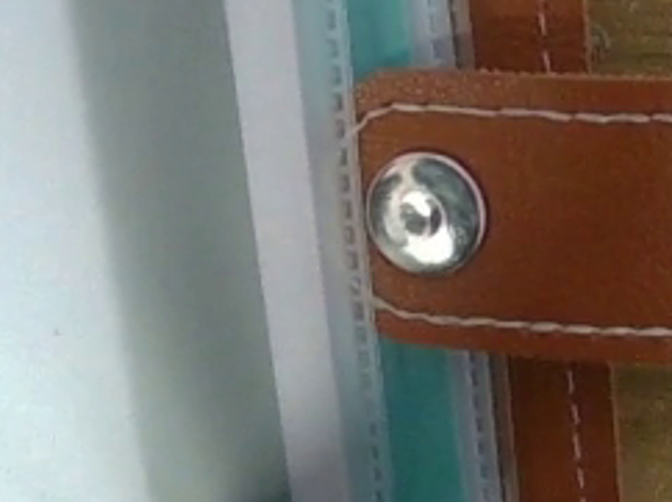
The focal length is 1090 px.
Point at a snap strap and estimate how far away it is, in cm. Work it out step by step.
Position in the image: (581, 220)
Edge pixels: (577, 76), (577, 361)
Apparent size = 361 - 76 = 285 px
Physical size ~ 2.1 cm
Distance from the camera = focal length * physical size / apparent size = 1090 * 2.1 / 285 = 8.0 cm
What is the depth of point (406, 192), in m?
0.082
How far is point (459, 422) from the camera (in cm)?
9.0
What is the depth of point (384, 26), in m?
0.085
